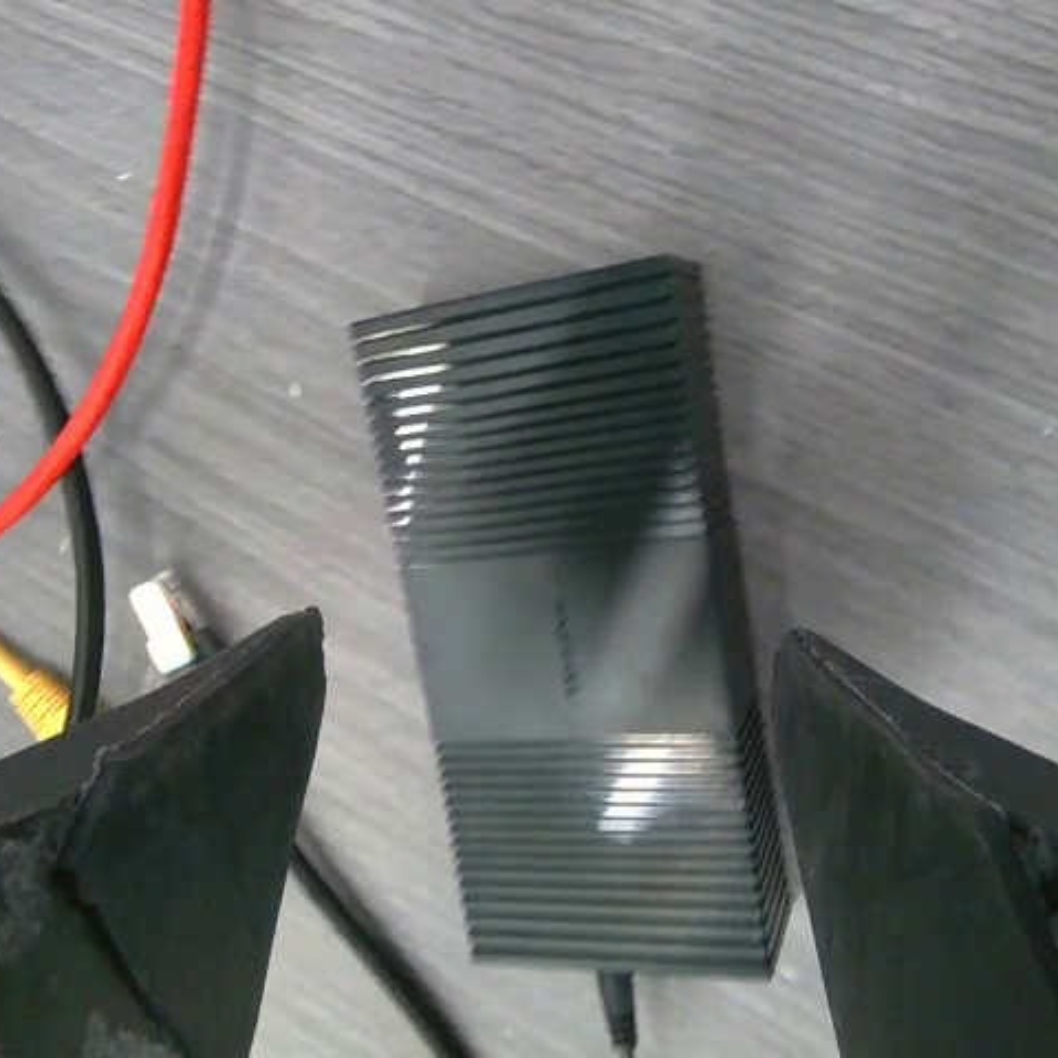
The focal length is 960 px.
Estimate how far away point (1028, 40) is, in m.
0.16
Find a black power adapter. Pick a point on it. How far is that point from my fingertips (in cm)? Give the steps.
Where the fingertips would meet: pixel (536, 640), depth ≈ 14.9 cm
Black power adapter: pixel (534, 384), depth ≈ 17.7 cm
Forward = object depth - fingertip depth = 17.7 - 14.9 = 2.8 cm
Right of the fingertips ≈ -0.1 cm
Down from the fingertips ≈ -4.4 cm
Total distance = sqrt(forward^2 + right^2 + down^2) = sqrt(2.8^2 + (-0.1)^2 + (-4.4)^2) = 5.2 cm
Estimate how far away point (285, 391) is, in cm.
22.7
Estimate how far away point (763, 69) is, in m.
0.18
